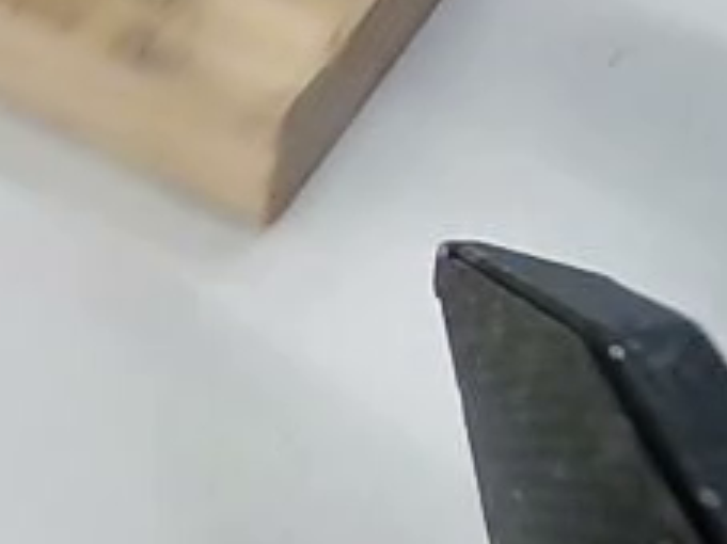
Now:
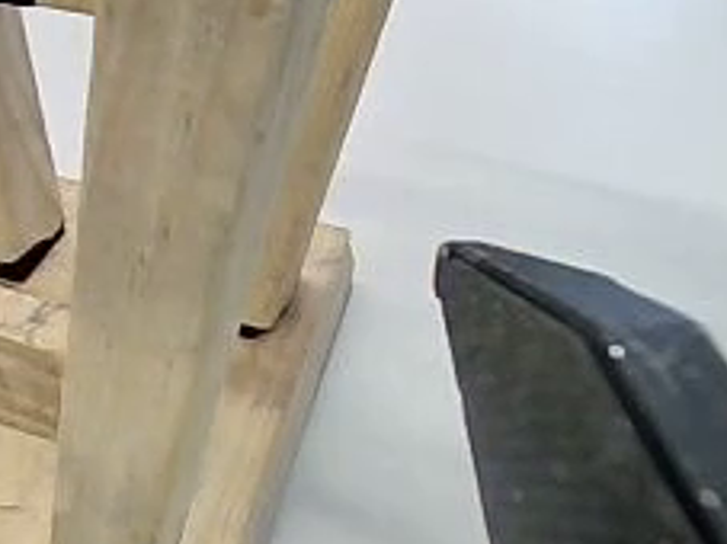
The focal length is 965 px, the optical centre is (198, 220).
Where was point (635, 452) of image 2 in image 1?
on the gripper
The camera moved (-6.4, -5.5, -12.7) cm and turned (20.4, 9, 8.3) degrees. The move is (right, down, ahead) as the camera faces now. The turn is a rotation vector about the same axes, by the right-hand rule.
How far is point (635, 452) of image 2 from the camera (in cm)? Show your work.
Match in image 1: it moves with the camera, so can't triangulate
Depth by eye ≈ 6.2 cm
